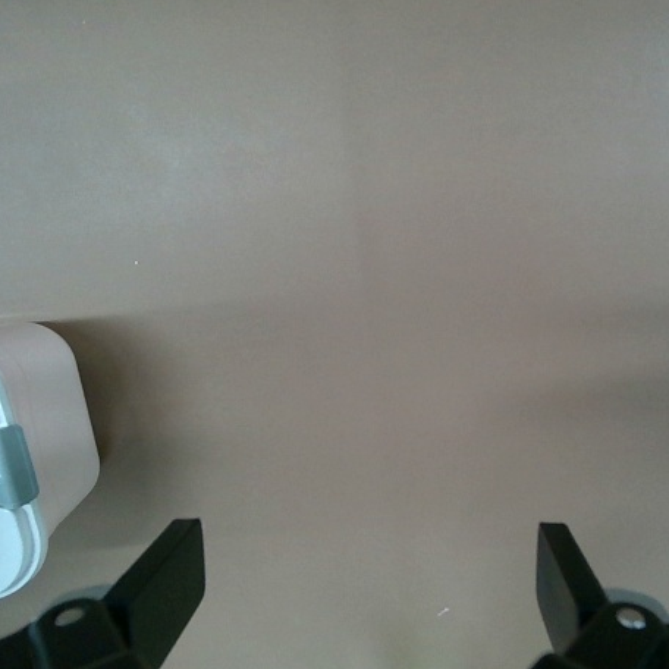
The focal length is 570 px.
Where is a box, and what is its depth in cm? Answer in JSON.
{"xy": [8, 461], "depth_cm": 43.4}
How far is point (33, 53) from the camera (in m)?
0.520
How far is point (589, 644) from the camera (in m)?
0.102
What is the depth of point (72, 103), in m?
0.528
